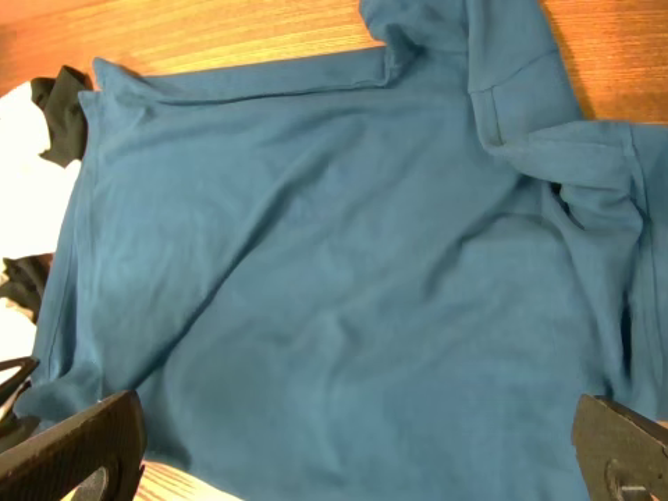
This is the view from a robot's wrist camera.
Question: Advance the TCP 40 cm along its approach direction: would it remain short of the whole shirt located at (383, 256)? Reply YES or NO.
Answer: NO

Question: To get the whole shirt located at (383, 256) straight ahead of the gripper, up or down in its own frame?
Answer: The gripper should go down.

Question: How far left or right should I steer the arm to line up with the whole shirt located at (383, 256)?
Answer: Estimate: 1.1 cm to the right.

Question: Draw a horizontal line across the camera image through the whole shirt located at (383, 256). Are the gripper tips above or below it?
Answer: The gripper tips appear below the whole shirt located at (383, 256) in the camera image.

